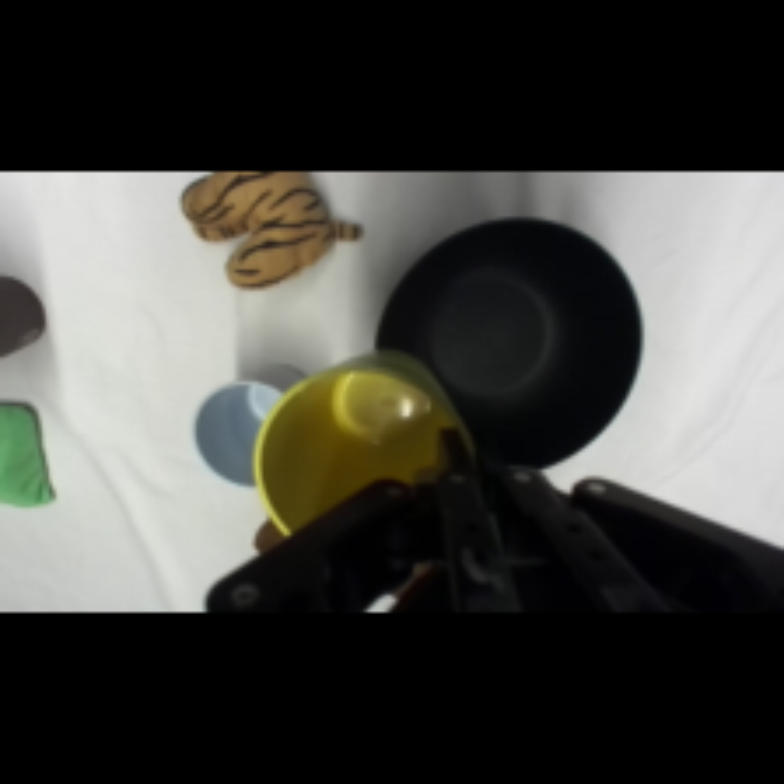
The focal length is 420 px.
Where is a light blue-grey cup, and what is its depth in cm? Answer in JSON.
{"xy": [239, 428], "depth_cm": 32.9}
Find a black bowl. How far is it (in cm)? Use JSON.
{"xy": [512, 337], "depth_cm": 33.5}
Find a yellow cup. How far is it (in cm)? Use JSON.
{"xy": [348, 442], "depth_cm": 21.2}
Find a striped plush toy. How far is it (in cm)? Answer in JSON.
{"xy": [264, 222], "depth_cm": 25.7}
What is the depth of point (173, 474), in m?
0.383
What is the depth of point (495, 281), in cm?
32.1
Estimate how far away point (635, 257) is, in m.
0.317
